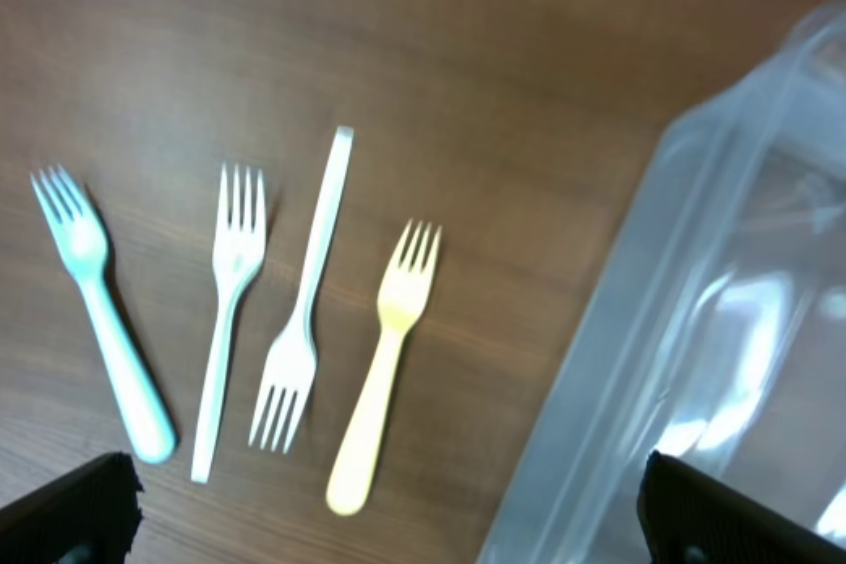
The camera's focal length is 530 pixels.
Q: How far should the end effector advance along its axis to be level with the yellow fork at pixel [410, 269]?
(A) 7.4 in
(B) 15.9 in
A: (A) 7.4 in
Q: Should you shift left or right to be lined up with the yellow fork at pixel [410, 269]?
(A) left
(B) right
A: (B) right
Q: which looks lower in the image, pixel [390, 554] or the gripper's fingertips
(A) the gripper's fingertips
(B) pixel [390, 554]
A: (B) pixel [390, 554]
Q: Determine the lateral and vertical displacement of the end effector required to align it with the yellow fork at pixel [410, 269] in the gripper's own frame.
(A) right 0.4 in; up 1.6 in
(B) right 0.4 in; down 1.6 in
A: (B) right 0.4 in; down 1.6 in
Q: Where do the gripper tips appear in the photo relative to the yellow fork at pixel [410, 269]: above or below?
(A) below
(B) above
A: (A) below
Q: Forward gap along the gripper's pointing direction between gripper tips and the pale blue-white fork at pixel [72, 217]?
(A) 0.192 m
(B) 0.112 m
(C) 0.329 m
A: (A) 0.192 m
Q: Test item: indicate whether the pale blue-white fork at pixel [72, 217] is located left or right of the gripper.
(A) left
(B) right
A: (A) left
